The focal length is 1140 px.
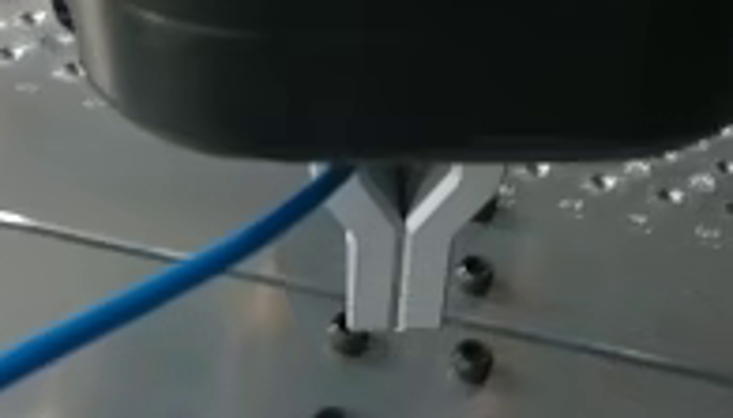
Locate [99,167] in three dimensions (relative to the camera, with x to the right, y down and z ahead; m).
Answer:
(-0.072, -0.011, 0.305)

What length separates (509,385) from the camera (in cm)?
27.4

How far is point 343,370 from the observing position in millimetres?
267

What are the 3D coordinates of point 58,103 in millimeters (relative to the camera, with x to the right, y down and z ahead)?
(-88, -30, 322)

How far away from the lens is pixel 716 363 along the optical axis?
293mm

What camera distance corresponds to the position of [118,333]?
0.262m

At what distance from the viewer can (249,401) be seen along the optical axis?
25.5cm

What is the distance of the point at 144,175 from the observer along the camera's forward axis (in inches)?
12.04

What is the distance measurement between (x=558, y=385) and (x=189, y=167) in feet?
0.376

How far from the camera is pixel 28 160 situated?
0.301 metres

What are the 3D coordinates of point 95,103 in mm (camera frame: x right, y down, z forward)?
(-78, -30, 325)

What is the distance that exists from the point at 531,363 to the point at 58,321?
0.114 m

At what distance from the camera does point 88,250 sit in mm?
281

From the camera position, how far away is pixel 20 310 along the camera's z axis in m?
0.262
